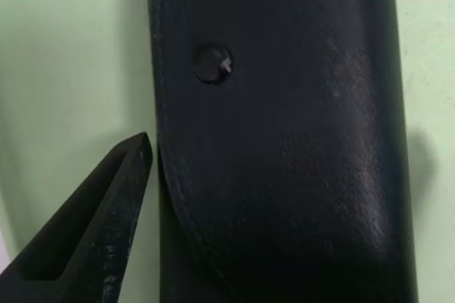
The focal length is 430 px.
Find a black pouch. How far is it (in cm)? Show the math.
Location: (290, 281)
Opposite edges: (160, 158), (405, 150)
Span in the image = √((405 − 160)² + (158 − 150)²) = 245 px
Physical span ≈ 5.9 cm
Depth = focal length × physical span / span in the image = 430 × 5.9 / 245 = 10.4 cm
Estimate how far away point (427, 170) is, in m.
0.140
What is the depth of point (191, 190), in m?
0.102
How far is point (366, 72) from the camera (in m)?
0.102
